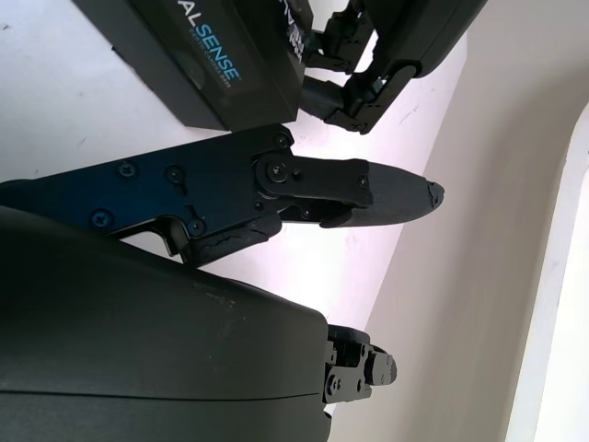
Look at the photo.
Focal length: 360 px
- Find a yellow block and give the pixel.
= not in this picture
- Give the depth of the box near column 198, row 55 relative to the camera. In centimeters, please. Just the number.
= 17.1
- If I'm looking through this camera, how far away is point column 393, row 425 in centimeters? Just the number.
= 64.6
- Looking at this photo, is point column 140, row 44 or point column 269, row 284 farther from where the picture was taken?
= point column 269, row 284
